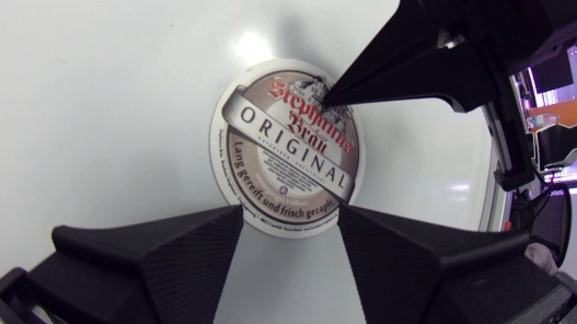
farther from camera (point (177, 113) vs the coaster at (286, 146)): The coaster at (286, 146)
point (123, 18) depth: 0.09 m
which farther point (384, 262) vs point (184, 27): Point (184, 27)
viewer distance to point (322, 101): 0.15 m
